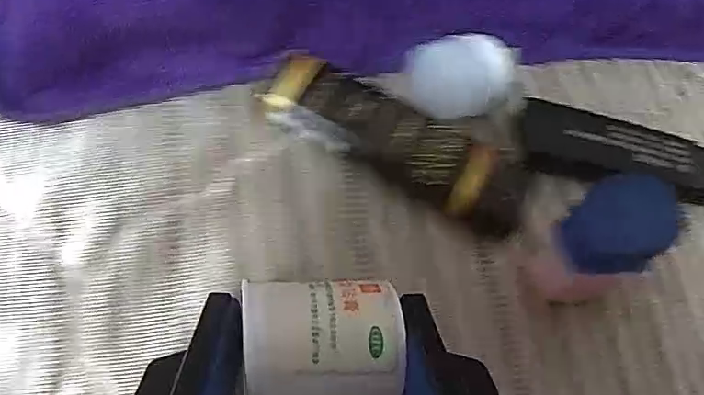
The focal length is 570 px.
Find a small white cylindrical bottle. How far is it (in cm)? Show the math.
Position in the image: (321, 350)
Opposite edges: (244, 352), (404, 349)
Span in the image = √((404 − 244)² + (352 − 349)²) = 160 px
Actual span ≈ 2.9 cm
Distance from the camera = focal length × actual span / span in the image = 570 × 2.9 / 160 = 10.3 cm
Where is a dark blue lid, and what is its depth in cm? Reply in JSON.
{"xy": [609, 242], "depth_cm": 11.2}
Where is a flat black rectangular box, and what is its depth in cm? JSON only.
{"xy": [628, 154], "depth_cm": 15.4}
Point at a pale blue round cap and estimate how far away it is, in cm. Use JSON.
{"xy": [457, 75], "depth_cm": 15.0}
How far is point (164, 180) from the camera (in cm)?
14.6
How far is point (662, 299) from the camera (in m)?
0.140
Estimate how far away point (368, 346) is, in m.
0.098
